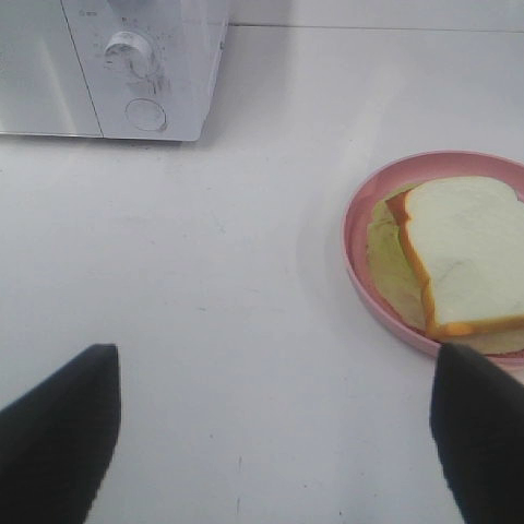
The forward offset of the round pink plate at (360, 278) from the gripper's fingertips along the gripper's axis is 28 cm.
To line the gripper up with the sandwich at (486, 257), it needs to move 15 cm right.
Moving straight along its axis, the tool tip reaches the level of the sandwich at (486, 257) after 25 cm.
